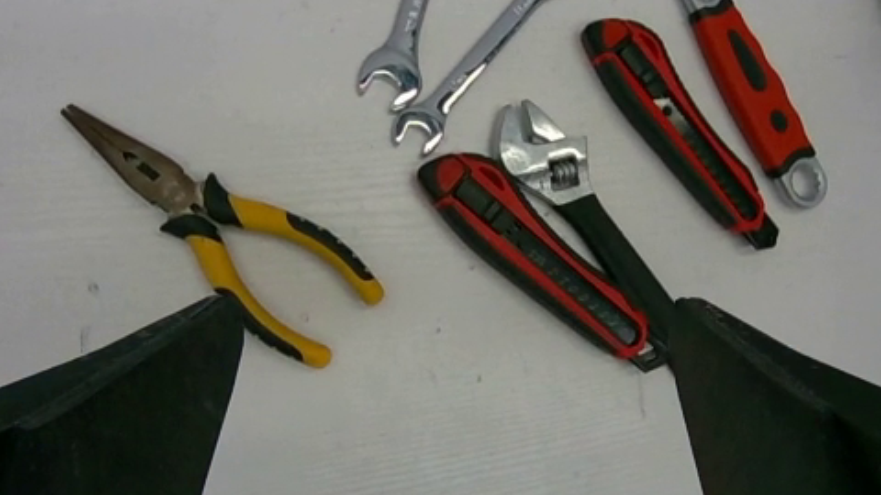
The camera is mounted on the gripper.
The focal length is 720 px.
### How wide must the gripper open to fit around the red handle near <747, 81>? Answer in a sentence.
The width of the red handle near <747, 81> is 35 millimetres.

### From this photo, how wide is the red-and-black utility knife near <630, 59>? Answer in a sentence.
The red-and-black utility knife near <630, 59> is roughly 32 millimetres across.

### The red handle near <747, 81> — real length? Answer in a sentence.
The object referred to as the red handle near <747, 81> is roughly 101 millimetres long.

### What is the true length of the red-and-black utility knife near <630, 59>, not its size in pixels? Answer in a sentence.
The longest side of the red-and-black utility knife near <630, 59> is approximately 153 millimetres.

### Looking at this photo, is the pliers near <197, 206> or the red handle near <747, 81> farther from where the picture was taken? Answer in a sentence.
Of the pliers near <197, 206> and the red handle near <747, 81>, the one with the larger depth is the red handle.

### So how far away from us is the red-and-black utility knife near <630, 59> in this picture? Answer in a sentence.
Looking through the camera, the red-and-black utility knife near <630, 59> is about 385 millimetres away.

